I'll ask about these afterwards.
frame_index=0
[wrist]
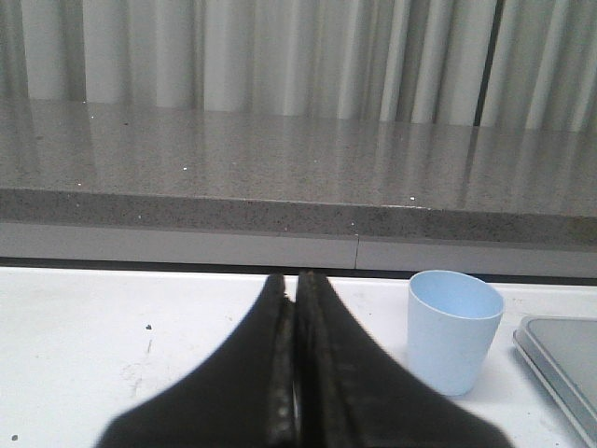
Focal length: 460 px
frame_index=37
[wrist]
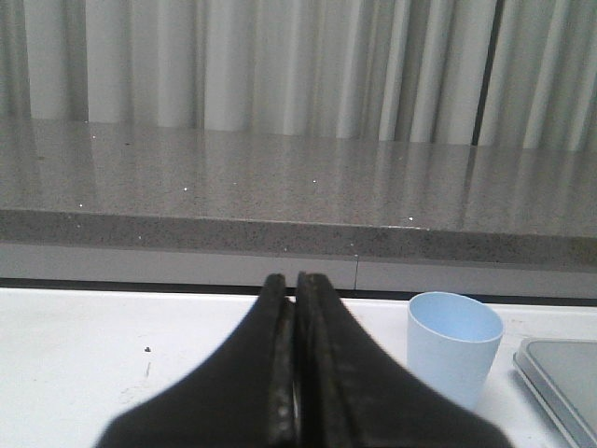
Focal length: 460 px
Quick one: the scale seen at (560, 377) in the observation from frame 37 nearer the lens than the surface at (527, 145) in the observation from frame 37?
Yes.
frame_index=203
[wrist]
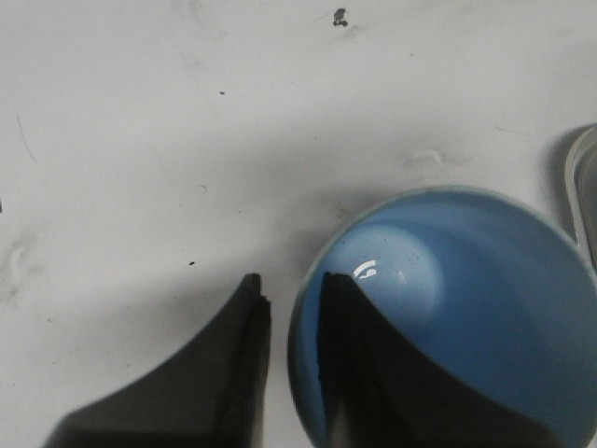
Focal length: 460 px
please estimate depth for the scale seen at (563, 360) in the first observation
37.6 centimeters.
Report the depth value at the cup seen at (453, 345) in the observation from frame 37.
34.7 centimeters.
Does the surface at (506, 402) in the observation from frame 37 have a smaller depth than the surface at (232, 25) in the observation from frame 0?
Yes.
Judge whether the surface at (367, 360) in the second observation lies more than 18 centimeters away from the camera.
No.
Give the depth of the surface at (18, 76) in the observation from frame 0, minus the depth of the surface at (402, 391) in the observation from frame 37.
100.7 centimeters.
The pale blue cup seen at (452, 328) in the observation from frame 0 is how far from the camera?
35.1 centimeters.
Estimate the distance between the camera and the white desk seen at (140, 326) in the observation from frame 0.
44.2 centimeters.
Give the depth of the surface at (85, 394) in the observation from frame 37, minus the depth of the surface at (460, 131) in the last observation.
18.8 centimeters.
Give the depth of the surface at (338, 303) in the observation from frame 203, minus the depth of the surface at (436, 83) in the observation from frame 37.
-101.2 centimeters.
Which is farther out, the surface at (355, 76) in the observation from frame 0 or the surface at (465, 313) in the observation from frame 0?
The surface at (355, 76) in the observation from frame 0.
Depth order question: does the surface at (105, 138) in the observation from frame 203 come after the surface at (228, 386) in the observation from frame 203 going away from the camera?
Yes.
